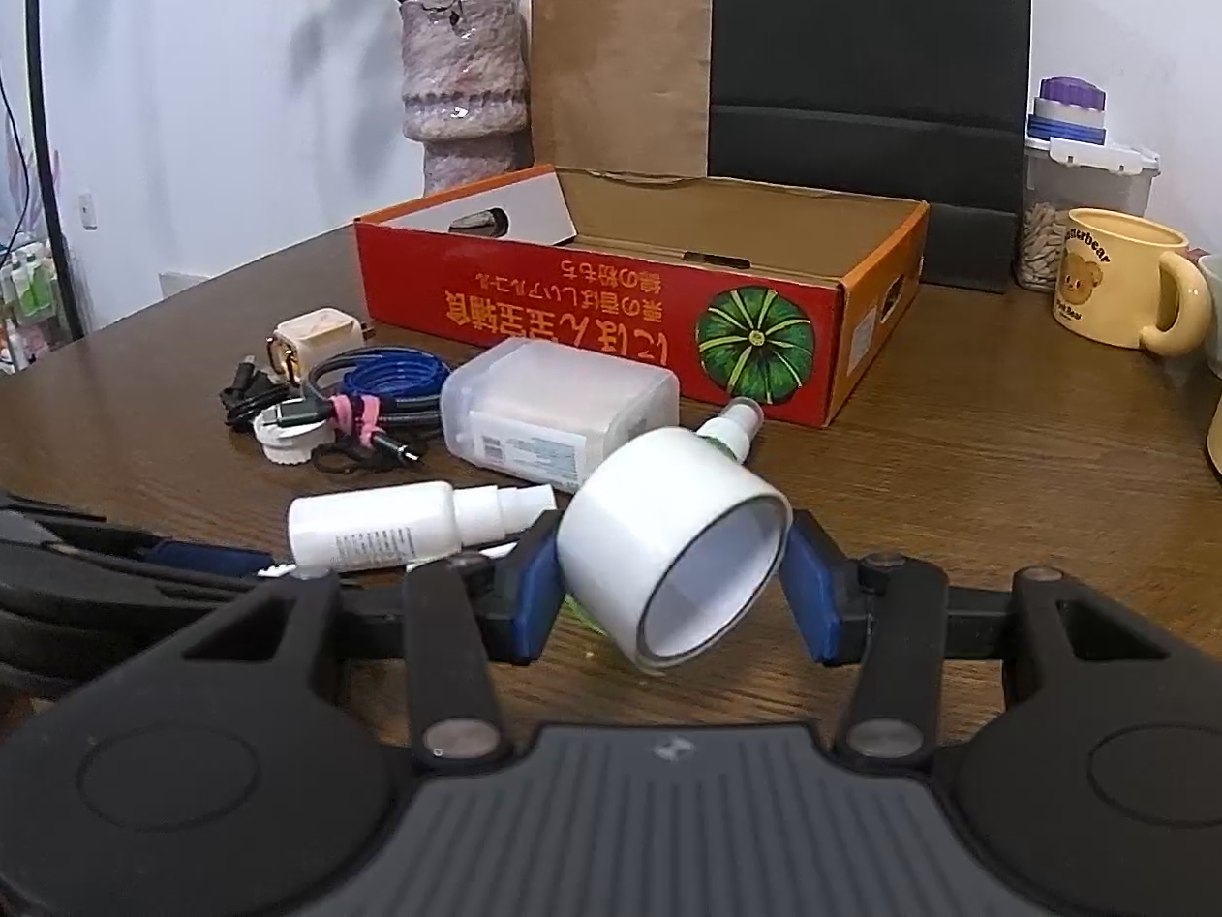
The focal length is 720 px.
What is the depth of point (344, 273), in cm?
58.7
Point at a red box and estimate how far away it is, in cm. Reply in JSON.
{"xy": [769, 293], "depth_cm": 31.9}
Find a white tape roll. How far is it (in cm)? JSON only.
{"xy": [672, 538], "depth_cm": 11.4}
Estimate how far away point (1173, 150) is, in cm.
52.5
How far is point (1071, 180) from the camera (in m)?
0.482
